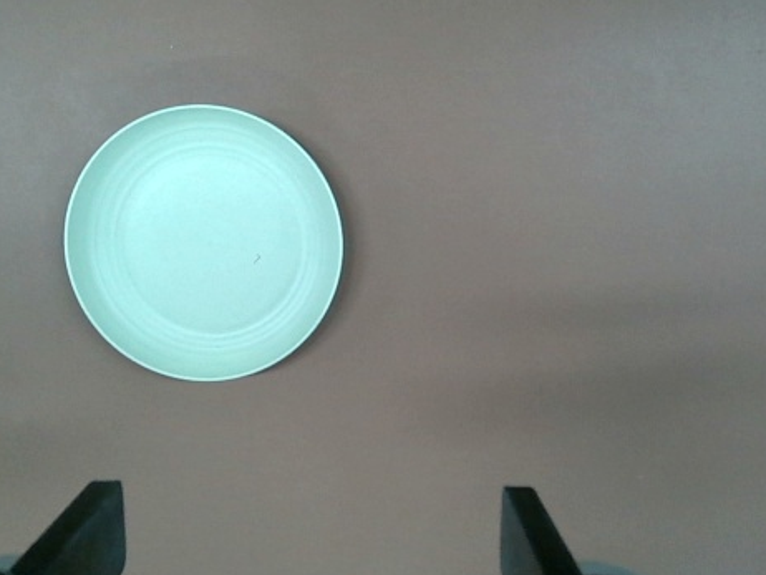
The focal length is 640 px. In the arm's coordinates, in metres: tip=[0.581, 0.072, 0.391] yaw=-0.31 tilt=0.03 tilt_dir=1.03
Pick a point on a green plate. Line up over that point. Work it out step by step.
Green plate: pixel (206, 244)
Where the gripper would land: (341, 293)
Error right in the picture: about -0.113 m
Error up in the picture: about 0.045 m
Picture right, in the arm's axes = (cos(yaw), sin(yaw)) = (cos(-0.31), sin(-0.31)) = (0.952, -0.305)
Picture up, in the arm's axes = (-sin(yaw), cos(yaw)) = (0.305, 0.952)
Move = error right * picture right + error up * picture up = -0.113 * (0.952, -0.305) + 0.045 * (0.305, 0.952) = (-0.094, 0.077) m
Target = tip + move = (0.581, 0.072) + (-0.094, 0.077) = (0.487, 0.149) m
Distance to move = sqrt((-0.094)^2 + 0.077^2) = 0.122 m
Lined up before the move (within 0.02 m)? 0.122 >= 0.02, so no
